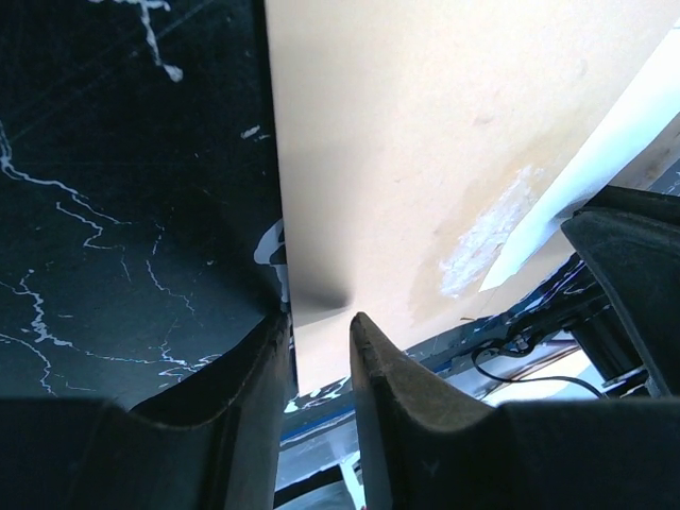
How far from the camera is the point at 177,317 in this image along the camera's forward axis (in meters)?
0.120

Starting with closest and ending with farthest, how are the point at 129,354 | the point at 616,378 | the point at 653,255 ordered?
1. the point at 129,354
2. the point at 653,255
3. the point at 616,378

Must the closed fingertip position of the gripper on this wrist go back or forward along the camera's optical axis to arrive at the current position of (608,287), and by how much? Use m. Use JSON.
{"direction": "forward", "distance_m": 0.020}

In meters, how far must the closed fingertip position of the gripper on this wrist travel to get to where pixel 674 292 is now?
0.117

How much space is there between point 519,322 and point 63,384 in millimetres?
326

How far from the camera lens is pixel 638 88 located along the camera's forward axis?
4.73 inches

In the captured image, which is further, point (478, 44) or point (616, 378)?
point (616, 378)

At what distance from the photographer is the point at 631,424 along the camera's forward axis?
3.3 centimetres

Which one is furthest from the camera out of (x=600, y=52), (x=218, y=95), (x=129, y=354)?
(x=129, y=354)

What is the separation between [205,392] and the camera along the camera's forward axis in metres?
0.078

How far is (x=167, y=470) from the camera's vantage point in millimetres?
47

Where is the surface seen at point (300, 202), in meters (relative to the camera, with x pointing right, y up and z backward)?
(-0.009, 0.011, -0.099)

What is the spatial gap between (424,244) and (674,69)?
78 millimetres

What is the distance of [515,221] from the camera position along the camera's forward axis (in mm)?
162

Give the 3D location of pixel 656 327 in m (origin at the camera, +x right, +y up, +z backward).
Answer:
(0.109, -0.025, -0.161)

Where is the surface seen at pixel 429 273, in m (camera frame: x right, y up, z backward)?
(0.032, -0.007, -0.168)

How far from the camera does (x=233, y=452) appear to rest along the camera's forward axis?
6.4cm

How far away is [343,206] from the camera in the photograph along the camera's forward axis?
107 mm

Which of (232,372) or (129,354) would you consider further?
(129,354)

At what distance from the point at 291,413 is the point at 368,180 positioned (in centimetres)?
22.0

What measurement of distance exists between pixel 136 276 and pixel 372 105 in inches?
2.40

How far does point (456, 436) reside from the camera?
4.1cm

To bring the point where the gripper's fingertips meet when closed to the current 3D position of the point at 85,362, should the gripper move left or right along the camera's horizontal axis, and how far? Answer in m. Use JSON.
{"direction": "left", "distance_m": 0.060}

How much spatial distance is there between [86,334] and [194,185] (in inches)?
2.12

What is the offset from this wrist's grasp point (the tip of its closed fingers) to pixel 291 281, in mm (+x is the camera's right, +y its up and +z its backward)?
(-6, 12, 22)

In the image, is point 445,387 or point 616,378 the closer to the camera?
point 445,387

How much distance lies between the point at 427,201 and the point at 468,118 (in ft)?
0.091
